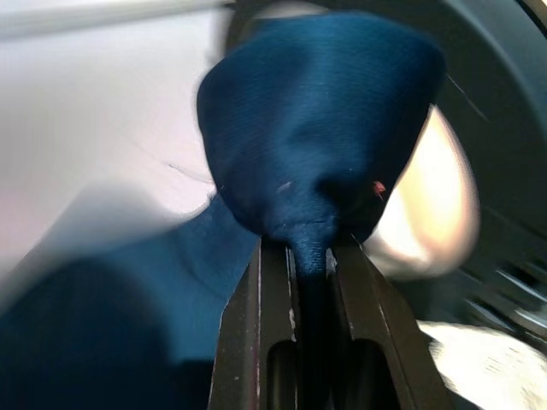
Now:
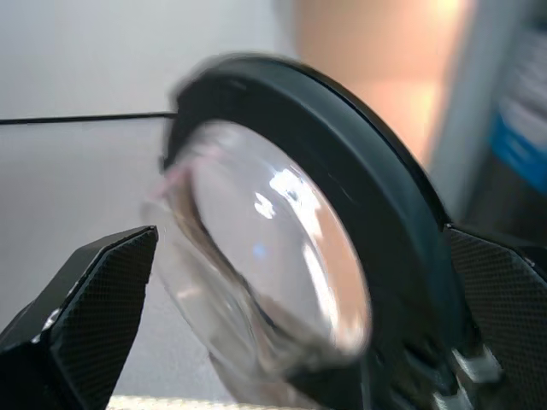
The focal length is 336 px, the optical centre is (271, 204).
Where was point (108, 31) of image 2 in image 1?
out of view
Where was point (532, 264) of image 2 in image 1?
on the gripper
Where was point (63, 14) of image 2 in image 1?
out of view
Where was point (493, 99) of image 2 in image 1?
out of view
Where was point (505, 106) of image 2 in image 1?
out of view
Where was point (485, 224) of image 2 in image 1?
out of view
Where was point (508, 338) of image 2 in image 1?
on the gripper
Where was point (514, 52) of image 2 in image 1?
out of view
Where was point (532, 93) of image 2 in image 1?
out of view
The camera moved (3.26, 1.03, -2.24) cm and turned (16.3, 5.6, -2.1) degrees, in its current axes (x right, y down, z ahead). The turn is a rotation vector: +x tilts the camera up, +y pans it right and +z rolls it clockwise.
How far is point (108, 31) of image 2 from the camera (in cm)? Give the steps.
Same point in image 1: out of view, so can't triangulate
Depth: about 149.9 cm
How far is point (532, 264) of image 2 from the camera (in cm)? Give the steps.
Same point in image 1: it moves with the camera, so can't triangulate
Depth: about 7.3 cm
